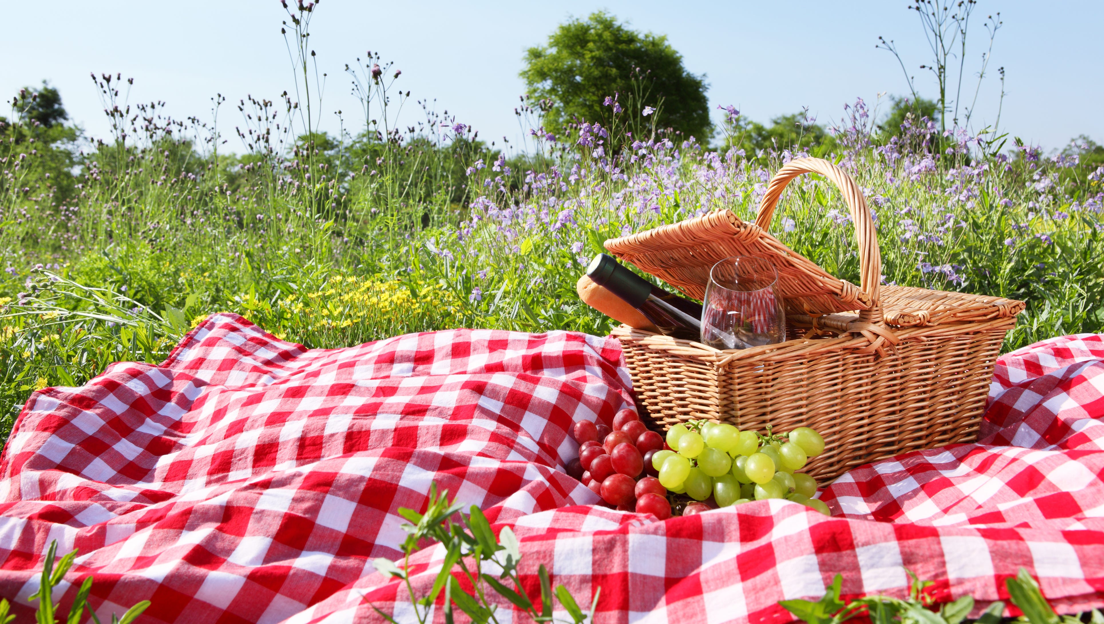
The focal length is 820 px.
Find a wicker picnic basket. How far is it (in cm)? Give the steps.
Pixel: (827, 347)
Edge pixels: (605, 244), (986, 383)
Size in pixels = √((986 - 605)² + (383 - 244)²) = 406 px
Physical size ≈ 36.5 cm
Distance from the camera = focal length · physical size / size in pixels = 820 · 36.5 / 406 = 73.7 cm
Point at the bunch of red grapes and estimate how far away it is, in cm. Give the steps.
Pixel: (620, 464)
Edge pixels: (585, 421), (665, 519)
Size in pixels = √((665 - 585)² + (519 - 421)²) = 127 px
Physical size ≈ 11.0 cm
Distance from the camera = focal length · physical size / size in pixels = 820 · 11.0 / 127 = 71.0 cm
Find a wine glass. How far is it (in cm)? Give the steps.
Pixel: (742, 305)
Edge pixels: (739, 348), (746, 256)
Size in pixels = √((746 - 739)² + (348 - 256)²) = 92 px
Physical size ≈ 8.1 cm
Distance from the camera = focal length · physical size / size in pixels = 820 · 8.1 / 92 = 72.2 cm
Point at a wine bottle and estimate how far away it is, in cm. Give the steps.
Pixel: (648, 298)
Edge pixels: (591, 262), (700, 331)
Size in pixels = √((700 - 591)² + (331 - 262)²) = 129 px
Physical size ≈ 13.0 cm
Distance from the camera = focal length · physical size / size in pixels = 820 · 13.0 / 129 = 82.6 cm
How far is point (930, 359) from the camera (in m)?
0.746
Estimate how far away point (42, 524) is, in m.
0.603
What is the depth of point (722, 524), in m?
0.526
